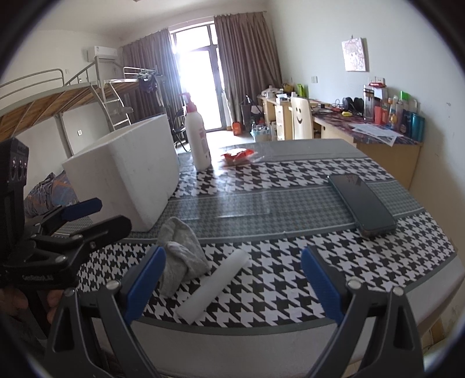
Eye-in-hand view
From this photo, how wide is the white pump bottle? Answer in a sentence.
It's about 0.045 metres across.
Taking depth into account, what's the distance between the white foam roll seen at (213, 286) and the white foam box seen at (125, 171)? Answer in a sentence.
I'd say 0.191 metres.
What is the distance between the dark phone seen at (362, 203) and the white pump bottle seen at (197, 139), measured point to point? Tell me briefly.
roughly 0.365 metres
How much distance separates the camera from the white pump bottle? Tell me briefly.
Around 0.397 metres.
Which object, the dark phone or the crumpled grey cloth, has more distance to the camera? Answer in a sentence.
The farther one is the dark phone.
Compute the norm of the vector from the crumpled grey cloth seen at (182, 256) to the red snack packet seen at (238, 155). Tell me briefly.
~0.298 metres
